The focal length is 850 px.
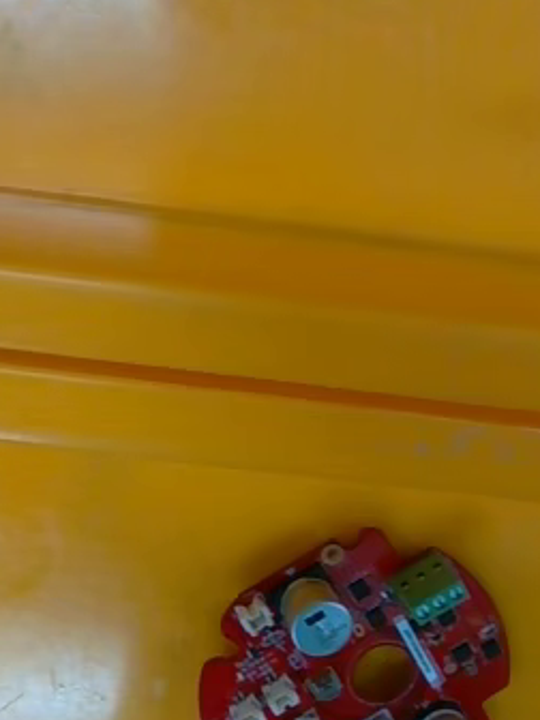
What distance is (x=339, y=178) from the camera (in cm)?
20.8

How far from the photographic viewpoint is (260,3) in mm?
195

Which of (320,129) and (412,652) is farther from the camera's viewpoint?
(412,652)

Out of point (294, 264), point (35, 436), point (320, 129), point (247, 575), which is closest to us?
point (35, 436)

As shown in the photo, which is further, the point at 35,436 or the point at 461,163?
the point at 461,163

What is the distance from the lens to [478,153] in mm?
209

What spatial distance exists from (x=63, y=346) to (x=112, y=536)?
3.76 inches

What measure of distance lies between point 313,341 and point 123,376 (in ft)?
0.11

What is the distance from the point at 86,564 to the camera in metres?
0.23

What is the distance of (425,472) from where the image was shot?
0.16 m

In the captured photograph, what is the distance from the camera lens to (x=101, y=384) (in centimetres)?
15.0

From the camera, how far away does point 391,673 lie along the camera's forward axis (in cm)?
24.3

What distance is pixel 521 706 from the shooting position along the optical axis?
0.837 feet

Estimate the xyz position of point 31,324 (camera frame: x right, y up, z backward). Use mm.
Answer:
(-42, 6, -146)

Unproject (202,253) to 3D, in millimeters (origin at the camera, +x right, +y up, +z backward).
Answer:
(-14, 21, -175)

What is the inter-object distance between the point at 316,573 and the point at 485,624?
5.5 centimetres

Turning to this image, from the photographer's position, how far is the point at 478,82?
8.05 inches

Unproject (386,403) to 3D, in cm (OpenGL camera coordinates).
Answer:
(2.1, -0.8, -15.6)

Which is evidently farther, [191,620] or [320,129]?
[191,620]

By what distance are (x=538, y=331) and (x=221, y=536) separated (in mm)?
110

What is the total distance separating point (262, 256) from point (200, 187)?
0.03m

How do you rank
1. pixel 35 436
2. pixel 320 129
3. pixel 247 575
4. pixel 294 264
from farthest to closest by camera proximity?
1. pixel 247 575
2. pixel 320 129
3. pixel 294 264
4. pixel 35 436

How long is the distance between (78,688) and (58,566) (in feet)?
0.14
